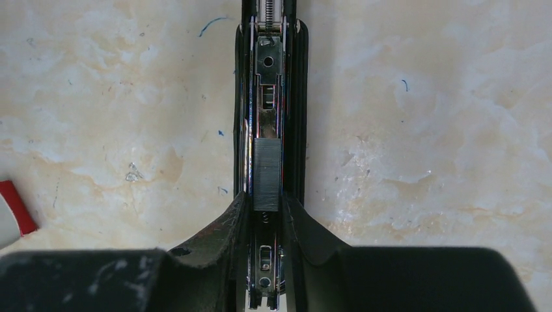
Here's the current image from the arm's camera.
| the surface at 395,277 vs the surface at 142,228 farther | the surface at 142,228 |
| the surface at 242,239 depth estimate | 0.08 metres |
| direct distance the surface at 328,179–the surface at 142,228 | 0.12 metres |
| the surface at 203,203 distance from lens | 0.17 metres |
